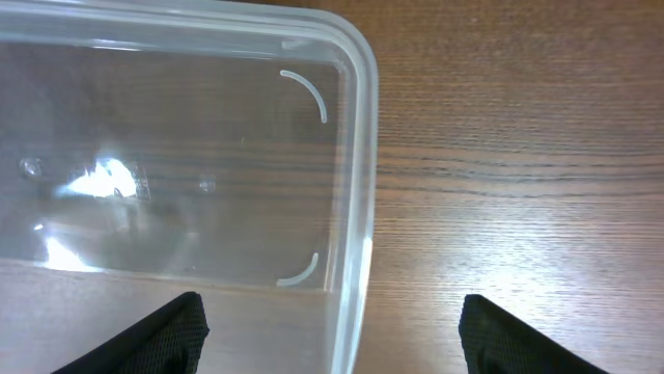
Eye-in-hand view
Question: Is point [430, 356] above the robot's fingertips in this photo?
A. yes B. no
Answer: B

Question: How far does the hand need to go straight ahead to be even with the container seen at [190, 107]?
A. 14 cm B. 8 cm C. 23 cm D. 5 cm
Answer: A

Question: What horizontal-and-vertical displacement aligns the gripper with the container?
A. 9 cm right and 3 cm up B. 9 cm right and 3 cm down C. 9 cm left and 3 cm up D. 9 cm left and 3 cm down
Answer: C

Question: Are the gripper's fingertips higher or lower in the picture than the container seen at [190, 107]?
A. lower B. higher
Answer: A

